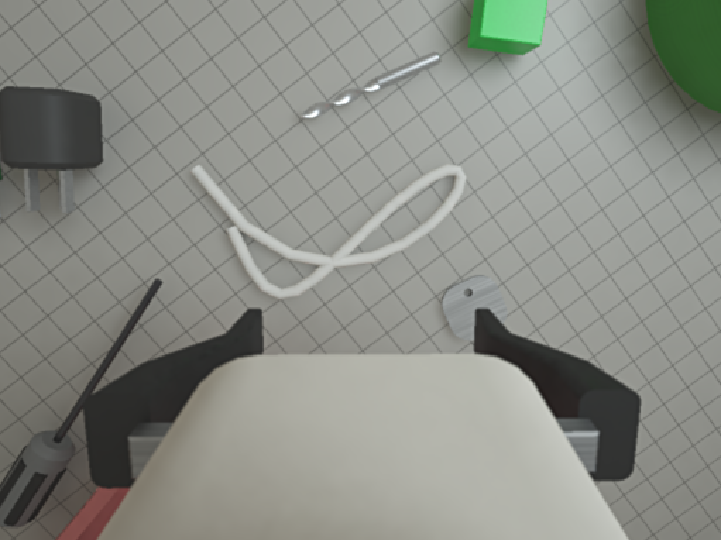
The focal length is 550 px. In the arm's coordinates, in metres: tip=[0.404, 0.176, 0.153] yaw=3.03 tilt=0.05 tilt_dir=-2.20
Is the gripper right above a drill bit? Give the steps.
Drill bit: pixel (376, 83)
Going straight down, the gripper lands at: (366, 275)
Gap right in the image ≈ 0.004 m
Gap up in the image ≈ 0.082 m
Image right, in the arm's axes = (cos(yaw), sin(yaw)) = (cos(3.03), sin(3.03)) = (-0.994, 0.111)
Image up, in the arm's axes = (-sin(yaw), cos(yaw)) = (-0.111, -0.994)
Move = gap right × image right + gap up × image up = 0.004 × (-0.994, 0.111) + 0.082 × (-0.111, -0.994) = (-0.013, -0.081) m
Goal = tip + move = (0.404, 0.176) + (-0.013, -0.081) = (0.391, 0.095) m
Length of the move = √((-0.013)² + (-0.081)²) = 0.082 m
Lined up (within 0.02 m)? 0.082 ≥ 0.02, so no
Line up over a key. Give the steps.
Key: pixel (466, 303)
Going straight down, the gripper lands at: (366, 275)
Gap right in the image ≈ 0.045 m
Gap up in the image ≈ -0.012 m
Image right, in the arm's axes = (cos(yaw), sin(yaw)) = (cos(3.03), sin(3.03)) = (-0.994, 0.111)
Image up, in the arm's axes = (-sin(yaw), cos(yaw)) = (-0.111, -0.994)
Move = gap right × image right + gap up × image up = 0.045 × (-0.994, 0.111) + (-0.012) × (-0.111, -0.994) = (-0.043, 0.017) m
Goal = tip + move = (0.404, 0.176) + (-0.043, 0.017) = (0.361, 0.193) m
Length of the move = √((-0.043)² + 0.017²) = 0.046 m
Lined up before the move (within 0.02 m)? 0.046 ≥ 0.02, so no
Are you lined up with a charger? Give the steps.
Charger: pixel (50, 137)
Going straight down, the gripper lands at: (366, 275)
Gap right in the image ≈ -0.111 m
Gap up in the image ≈ 0.058 m
Image right, in the arm's axes = (cos(yaw), sin(yaw)) = (cos(3.03), sin(3.03)) = (-0.994, 0.111)
Image up, in the arm's axes = (-sin(yaw), cos(yaw)) = (-0.111, -0.994)
Move = gap right × image right + gap up × image up = -0.111 × (-0.994, 0.111) + 0.058 × (-0.111, -0.994) = (0.104, -0.070) m
Goal = tip + move = (0.404, 0.176) + (0.104, -0.070) = (0.508, 0.106) m
Length of the move = √(0.104² + (-0.070)²) = 0.125 m
Lined up (within 0.02 m)? 0.125 ≥ 0.02, so no
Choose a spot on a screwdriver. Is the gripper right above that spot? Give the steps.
Screwdriver: pixel (51, 449)
Going straight down, the gripper lands at: (366, 275)
Gap right in the image ≈ -0.131 m
Gap up in the image ≈ -0.070 m
Image right, in the arm's axes = (cos(yaw), sin(yaw)) = (cos(3.03), sin(3.03)) = (-0.994, 0.111)
Image up, in the arm's axes = (-sin(yaw), cos(yaw)) = (-0.111, -0.994)
Move = gap right × image right + gap up × image up = -0.131 × (-0.994, 0.111) + (-0.070) × (-0.111, -0.994) = (0.138, 0.055) m
Goal = tip + move = (0.404, 0.176) + (0.138, 0.055) = (0.542, 0.231) m
Length of the move = √(0.138² + 0.055²) = 0.149 m
Lined up (within 0.02 m)? 0.149 ≥ 0.02, so no
